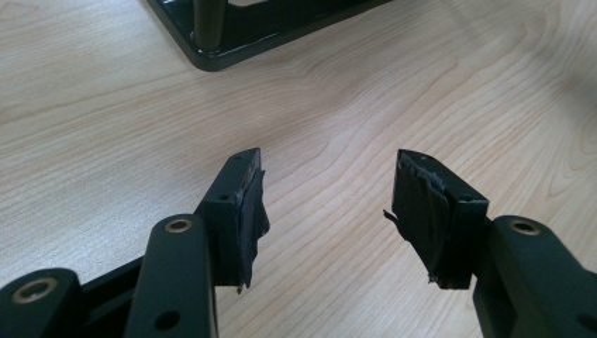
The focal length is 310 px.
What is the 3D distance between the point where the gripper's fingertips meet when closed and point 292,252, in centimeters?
6.7

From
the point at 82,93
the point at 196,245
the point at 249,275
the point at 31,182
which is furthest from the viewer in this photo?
the point at 82,93

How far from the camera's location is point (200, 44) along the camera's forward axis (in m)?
0.173

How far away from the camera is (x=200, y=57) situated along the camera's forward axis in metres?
0.176

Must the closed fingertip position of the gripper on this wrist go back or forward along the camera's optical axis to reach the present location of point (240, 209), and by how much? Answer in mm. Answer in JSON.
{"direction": "back", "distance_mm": 35}

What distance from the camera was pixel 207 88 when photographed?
18.1cm

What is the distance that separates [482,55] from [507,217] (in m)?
0.267

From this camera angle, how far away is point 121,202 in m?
0.145

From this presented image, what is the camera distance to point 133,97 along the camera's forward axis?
6.51 inches

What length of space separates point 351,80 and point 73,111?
6.62 inches

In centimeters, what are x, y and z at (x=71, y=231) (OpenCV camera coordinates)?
(-10.1, 2.8, 13.5)

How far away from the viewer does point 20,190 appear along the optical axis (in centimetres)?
13.5

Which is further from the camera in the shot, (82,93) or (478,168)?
(478,168)

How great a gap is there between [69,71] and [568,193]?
14.12 inches

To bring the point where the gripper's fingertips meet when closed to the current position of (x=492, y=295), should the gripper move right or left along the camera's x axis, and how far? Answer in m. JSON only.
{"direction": "right", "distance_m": 0.033}

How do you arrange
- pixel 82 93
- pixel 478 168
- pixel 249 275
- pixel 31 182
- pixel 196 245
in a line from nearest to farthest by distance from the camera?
1. pixel 196 245
2. pixel 249 275
3. pixel 31 182
4. pixel 82 93
5. pixel 478 168

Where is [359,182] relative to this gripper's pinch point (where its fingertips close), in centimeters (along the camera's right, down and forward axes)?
(2.8, 0.6, 7.8)

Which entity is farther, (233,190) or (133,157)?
(133,157)

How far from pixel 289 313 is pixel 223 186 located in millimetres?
98

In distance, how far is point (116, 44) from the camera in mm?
174

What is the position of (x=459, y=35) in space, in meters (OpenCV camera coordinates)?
(0.148, -0.123, 0.279)

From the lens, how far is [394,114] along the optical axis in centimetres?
21.9

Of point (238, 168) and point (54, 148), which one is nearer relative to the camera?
point (238, 168)

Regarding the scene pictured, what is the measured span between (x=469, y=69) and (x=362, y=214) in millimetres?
180

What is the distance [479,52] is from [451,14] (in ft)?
0.150

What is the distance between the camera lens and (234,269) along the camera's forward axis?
0.079 m

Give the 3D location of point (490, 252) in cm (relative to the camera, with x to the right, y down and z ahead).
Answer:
(4.4, 1.9, 6.9)
